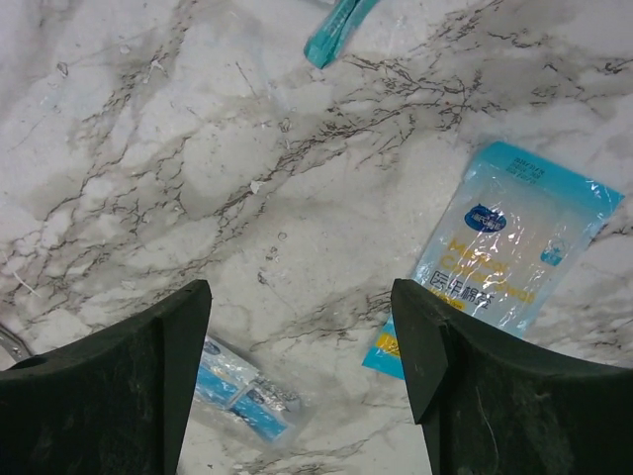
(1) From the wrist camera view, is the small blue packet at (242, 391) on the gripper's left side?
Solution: yes
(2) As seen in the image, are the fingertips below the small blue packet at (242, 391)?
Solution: No.
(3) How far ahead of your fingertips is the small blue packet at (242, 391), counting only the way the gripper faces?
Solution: Looking down the gripper's axis, the fingertips are behind the small blue packet at (242, 391) by 19 millimetres.
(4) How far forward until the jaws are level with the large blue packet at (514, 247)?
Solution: Along the tool axis, the large blue packet at (514, 247) sits beyond the tool tip by 72 millimetres.
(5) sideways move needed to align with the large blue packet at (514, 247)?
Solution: Measured sideways from the fingers, the position of the large blue packet at (514, 247) is 135 millimetres right.
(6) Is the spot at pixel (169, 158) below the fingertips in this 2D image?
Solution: No.
